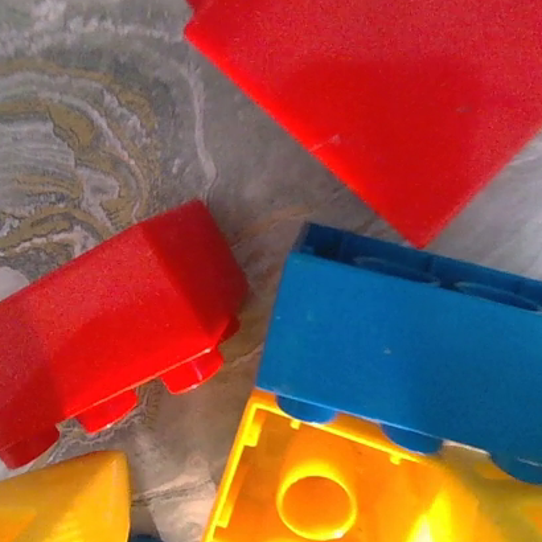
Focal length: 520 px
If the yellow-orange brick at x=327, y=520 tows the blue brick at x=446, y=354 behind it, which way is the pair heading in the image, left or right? left
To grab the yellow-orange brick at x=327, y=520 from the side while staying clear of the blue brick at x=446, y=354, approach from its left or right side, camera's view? left
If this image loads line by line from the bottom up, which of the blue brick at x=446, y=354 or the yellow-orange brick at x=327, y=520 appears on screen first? the yellow-orange brick
